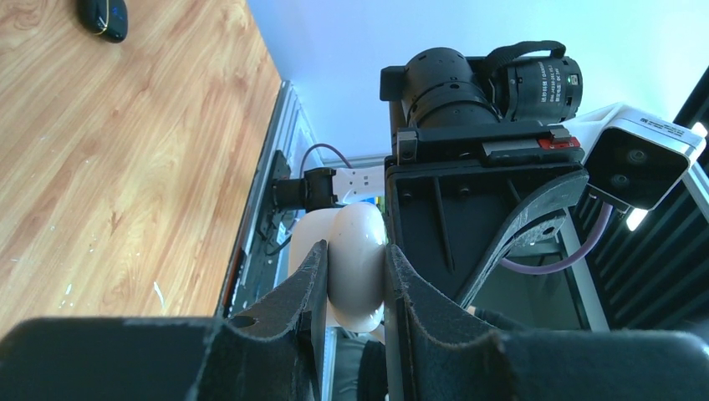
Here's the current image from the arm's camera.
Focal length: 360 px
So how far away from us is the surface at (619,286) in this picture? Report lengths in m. approximately 3.517 m
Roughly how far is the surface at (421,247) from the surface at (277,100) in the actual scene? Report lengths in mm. approximately 731 mm
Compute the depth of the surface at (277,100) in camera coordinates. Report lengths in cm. approximately 81.8 cm
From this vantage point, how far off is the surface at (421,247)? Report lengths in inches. approximately 6.6 in
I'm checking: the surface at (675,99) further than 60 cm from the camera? yes
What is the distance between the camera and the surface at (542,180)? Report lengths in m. approximately 0.183 m
